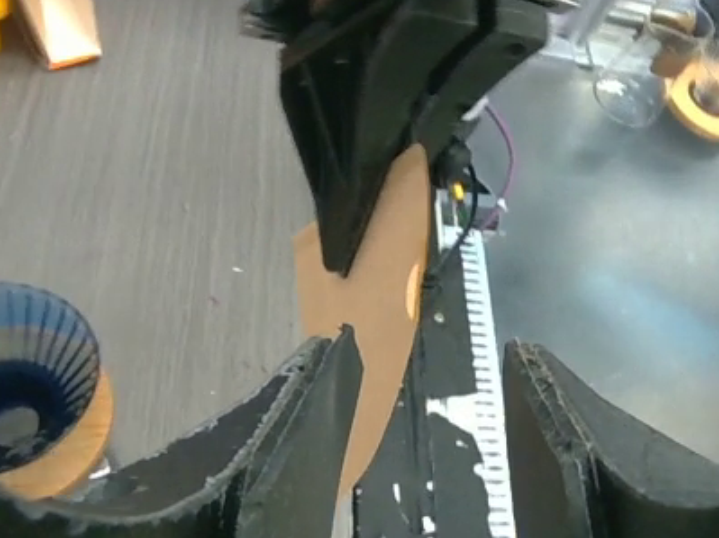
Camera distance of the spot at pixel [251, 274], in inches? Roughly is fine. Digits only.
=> 24
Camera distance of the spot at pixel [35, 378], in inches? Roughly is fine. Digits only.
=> 15
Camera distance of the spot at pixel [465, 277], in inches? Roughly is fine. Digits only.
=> 26
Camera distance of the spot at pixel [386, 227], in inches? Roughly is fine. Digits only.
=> 10
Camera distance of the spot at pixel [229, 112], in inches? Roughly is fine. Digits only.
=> 28
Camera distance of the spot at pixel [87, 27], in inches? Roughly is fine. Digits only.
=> 27
